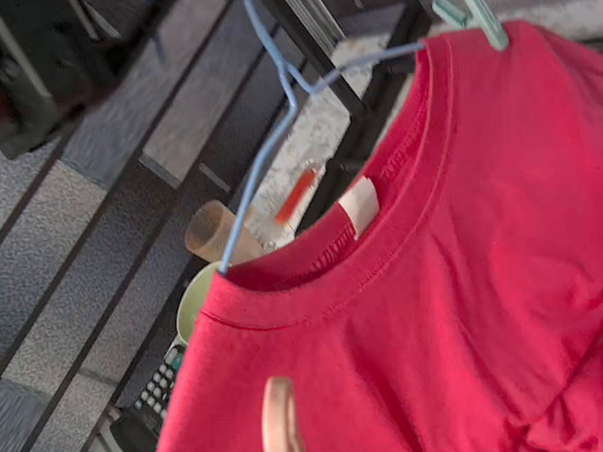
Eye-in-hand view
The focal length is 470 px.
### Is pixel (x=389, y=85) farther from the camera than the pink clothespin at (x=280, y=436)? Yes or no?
Yes.

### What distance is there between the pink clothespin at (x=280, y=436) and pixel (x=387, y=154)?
Approx. 8.3in.

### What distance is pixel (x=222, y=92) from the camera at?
Approx. 31.4in.

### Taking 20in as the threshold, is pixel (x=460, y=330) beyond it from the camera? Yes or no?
No.

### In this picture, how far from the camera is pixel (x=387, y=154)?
Approx. 10.8in.

